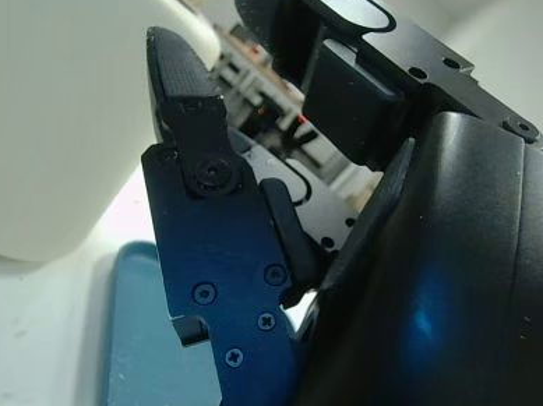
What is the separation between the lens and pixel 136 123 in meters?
0.227

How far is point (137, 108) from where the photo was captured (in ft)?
0.728

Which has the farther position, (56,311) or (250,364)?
(56,311)

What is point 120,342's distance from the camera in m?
0.237

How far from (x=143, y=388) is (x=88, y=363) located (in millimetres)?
30

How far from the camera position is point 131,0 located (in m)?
0.192

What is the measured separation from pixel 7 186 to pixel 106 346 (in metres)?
0.098

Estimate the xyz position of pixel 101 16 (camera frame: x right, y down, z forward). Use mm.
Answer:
(-75, -83, 194)

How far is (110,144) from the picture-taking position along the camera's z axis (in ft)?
0.757

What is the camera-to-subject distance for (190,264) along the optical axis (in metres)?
0.080

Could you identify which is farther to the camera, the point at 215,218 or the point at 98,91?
the point at 98,91

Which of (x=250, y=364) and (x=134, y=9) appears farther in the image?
(x=134, y=9)

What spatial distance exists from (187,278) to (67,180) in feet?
0.604

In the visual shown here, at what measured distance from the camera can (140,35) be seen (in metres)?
0.201

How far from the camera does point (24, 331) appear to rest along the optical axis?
0.692ft

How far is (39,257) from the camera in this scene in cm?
24.5

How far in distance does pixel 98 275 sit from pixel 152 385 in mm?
78

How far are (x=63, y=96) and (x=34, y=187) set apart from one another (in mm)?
53

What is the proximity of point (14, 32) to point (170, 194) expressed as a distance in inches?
6.22

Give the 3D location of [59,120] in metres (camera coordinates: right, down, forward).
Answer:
(-0.104, -0.041, 0.217)

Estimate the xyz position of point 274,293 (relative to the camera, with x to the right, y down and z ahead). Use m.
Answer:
(0.001, 0.017, 0.077)
